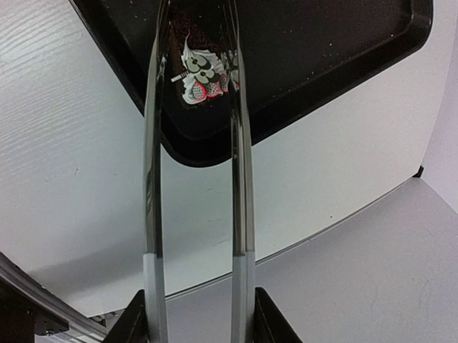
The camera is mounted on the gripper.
Query: In the image from the wrist camera, what shift lines the gripper up on the spot at (202,77)? Use m. Reply in plain English.
Result: The move is 0.002 m right and 0.063 m up.
Query: if the hand moves 0.2 m straight ahead, does it still fall short of the spot at (202,77)
(yes/no)
Result: No
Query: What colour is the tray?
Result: The tray is black.
Query: how far is the black tray at (335,21) off the gripper centerline, left or right? Use m. Reply in plain English.
Result: Roughly 0.127 m right.
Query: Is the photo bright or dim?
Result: Fairly dim
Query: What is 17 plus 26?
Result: 43
Query: How far ahead of the fingertips, along the gripper's axis, is the black tray at (335,21)? Use m. Reply in plain English.
Result: Close to 0.185 m.
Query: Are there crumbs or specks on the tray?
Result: Yes, there are some
